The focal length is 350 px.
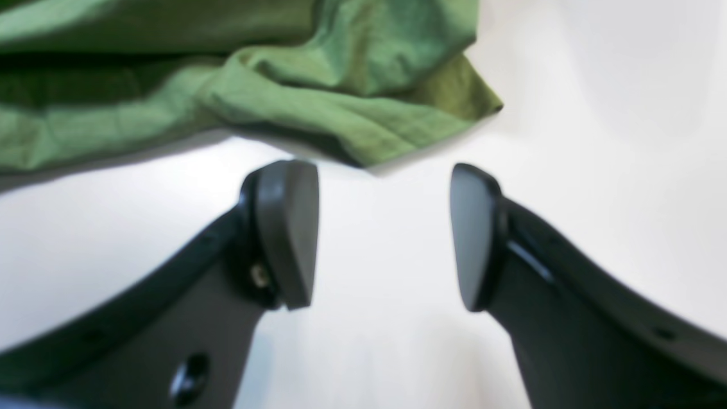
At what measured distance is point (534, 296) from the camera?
0.071m

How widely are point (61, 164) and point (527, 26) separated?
287mm

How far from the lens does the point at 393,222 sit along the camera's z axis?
191 millimetres

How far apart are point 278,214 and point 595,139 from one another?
196 millimetres

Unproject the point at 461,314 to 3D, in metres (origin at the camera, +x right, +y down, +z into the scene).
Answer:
(0.050, 0.056, 0.176)

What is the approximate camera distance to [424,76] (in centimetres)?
19.8

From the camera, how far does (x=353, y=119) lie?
193 millimetres

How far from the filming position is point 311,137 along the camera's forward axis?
207 mm

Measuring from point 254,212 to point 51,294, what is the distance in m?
0.177

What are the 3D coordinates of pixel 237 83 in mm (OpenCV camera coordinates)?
(-69, -66, 199)

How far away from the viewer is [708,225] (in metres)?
0.180

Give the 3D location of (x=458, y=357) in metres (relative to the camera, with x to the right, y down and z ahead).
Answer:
(0.047, 0.076, 0.171)

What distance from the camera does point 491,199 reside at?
0.083m

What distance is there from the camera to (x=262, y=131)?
20.9 cm

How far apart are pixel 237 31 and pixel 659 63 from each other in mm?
255

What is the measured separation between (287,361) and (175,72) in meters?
0.173

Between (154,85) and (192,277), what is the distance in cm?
18.4

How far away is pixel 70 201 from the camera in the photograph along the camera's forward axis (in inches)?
7.85
